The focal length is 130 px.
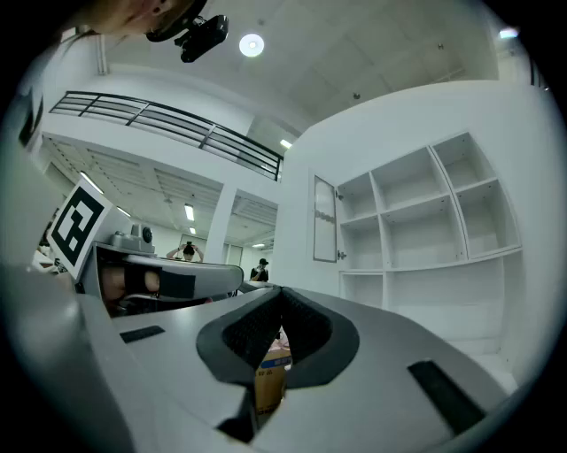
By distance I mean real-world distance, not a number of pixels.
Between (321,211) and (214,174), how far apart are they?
1.686 meters

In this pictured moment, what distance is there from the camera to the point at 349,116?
4.293ft

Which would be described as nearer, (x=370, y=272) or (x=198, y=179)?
(x=370, y=272)

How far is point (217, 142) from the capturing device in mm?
2054

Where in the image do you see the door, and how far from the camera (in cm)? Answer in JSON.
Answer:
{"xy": [323, 219], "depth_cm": 79.3}

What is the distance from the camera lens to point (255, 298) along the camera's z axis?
0.087 meters

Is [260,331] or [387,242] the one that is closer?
[260,331]

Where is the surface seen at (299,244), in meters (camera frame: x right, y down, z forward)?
(0.180, 0.241, 1.542)

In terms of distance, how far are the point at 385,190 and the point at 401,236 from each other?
1.180 ft

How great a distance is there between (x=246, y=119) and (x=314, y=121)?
2.027 meters

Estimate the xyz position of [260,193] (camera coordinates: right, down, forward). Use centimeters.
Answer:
(-37.8, -49.6, 210.8)

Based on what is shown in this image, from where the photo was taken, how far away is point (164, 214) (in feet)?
12.074

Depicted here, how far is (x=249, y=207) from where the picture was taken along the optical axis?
9.195ft

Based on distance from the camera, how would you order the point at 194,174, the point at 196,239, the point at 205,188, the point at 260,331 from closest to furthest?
the point at 260,331 → the point at 194,174 → the point at 205,188 → the point at 196,239

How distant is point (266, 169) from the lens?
2482 mm

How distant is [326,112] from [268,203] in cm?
337.3

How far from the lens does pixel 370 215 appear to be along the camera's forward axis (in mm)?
707

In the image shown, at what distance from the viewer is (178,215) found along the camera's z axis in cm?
371.1
